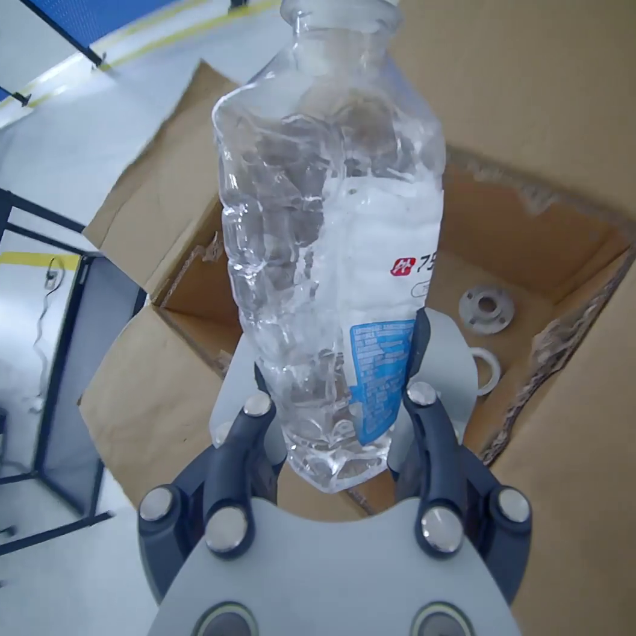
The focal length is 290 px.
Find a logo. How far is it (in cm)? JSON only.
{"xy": [402, 268], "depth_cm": 8.4}
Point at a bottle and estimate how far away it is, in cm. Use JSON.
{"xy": [332, 153], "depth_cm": 6.9}
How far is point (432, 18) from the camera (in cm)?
18.9
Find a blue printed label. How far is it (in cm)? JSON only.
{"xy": [380, 345], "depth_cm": 9.2}
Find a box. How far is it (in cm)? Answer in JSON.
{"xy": [581, 118], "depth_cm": 15.1}
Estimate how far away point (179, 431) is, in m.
0.238
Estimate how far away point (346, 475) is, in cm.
11.4
